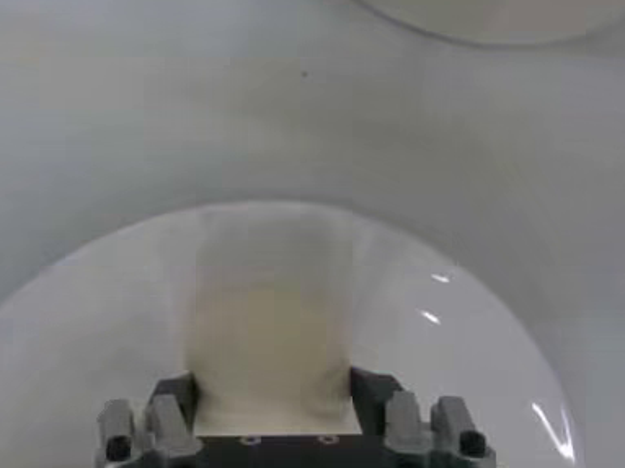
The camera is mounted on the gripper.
- depth to the surface at [167, 72]: 9 in
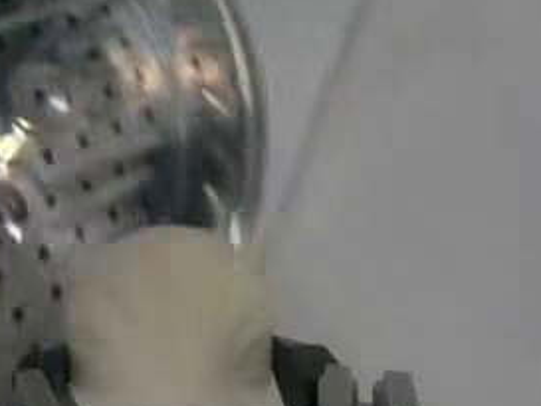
- depth to the bun at pixel [169, 327]: 9 in
